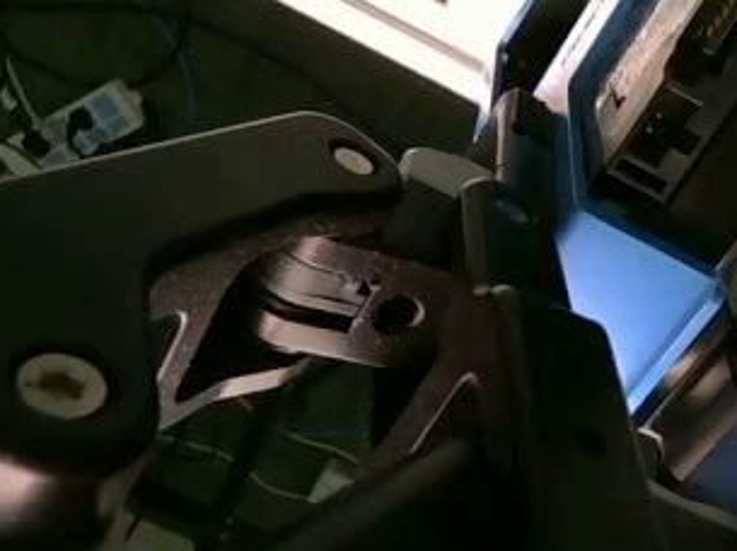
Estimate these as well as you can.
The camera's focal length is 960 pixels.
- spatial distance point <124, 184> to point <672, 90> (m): 0.07
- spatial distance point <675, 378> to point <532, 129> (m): 0.05
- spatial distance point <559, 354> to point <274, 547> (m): 0.03
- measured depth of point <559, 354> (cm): 9
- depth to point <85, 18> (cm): 141
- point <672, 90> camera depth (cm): 12
